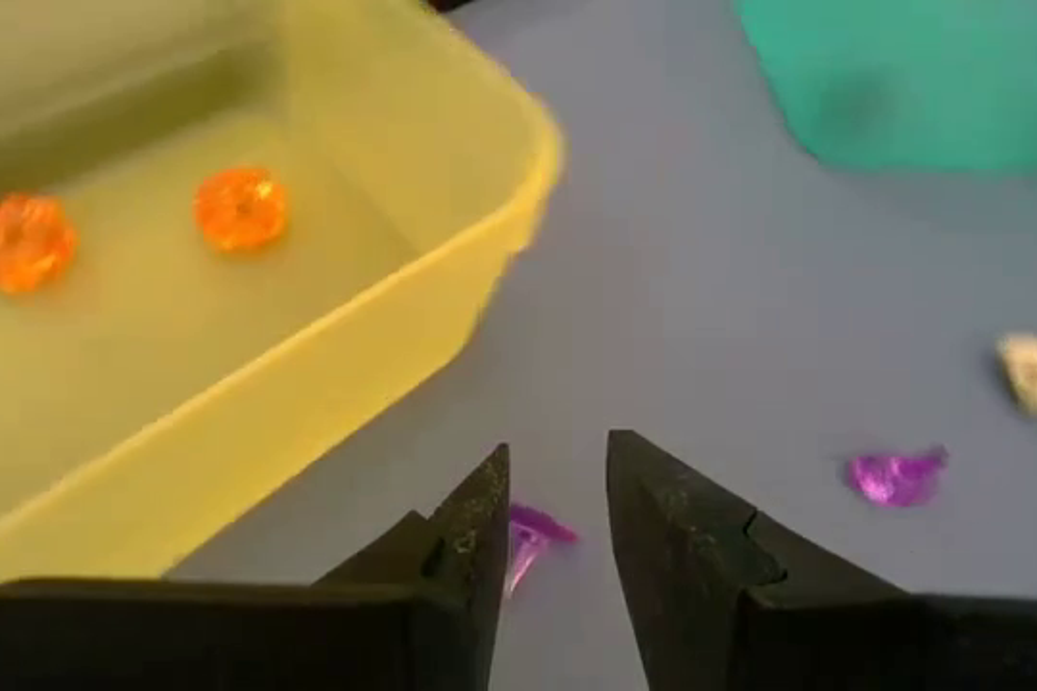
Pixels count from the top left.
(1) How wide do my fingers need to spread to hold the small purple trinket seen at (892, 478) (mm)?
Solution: Approximately 14mm.
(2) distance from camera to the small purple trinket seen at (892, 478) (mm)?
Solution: It's about 166mm away.
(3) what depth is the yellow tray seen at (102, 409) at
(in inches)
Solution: 5.8in.
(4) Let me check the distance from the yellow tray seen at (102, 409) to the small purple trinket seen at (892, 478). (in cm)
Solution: It comes to 20.3cm.
